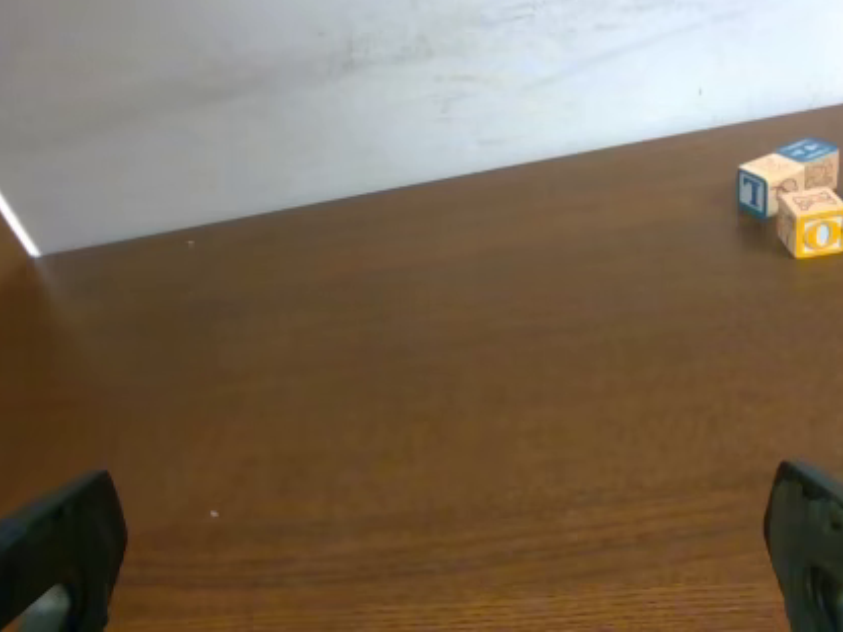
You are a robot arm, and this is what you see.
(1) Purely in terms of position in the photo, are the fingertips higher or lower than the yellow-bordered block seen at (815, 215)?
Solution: Lower.
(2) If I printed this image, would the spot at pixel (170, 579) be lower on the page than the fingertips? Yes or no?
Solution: Yes.
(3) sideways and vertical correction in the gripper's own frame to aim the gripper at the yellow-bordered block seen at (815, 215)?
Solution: 213 millimeters right, 68 millimeters down.
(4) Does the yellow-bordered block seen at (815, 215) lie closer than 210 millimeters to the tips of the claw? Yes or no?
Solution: No.
